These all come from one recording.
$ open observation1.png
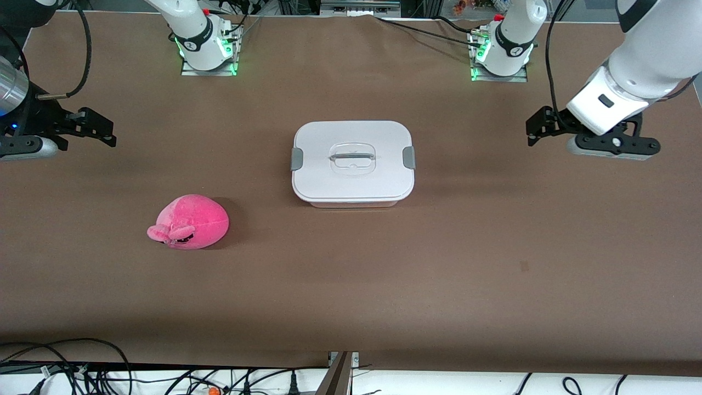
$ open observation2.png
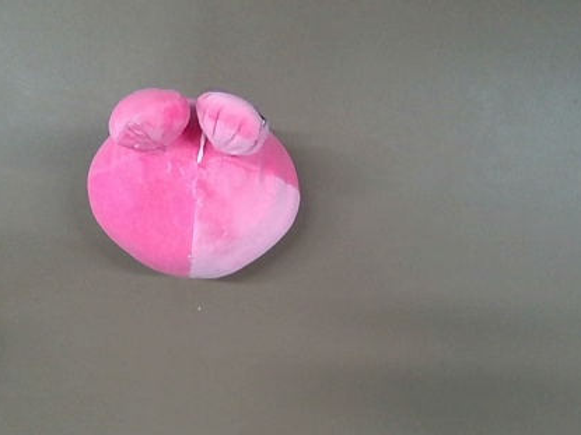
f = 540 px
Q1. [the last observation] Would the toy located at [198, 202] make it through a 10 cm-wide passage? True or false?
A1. False

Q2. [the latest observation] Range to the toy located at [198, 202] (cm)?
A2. About 41.7 cm

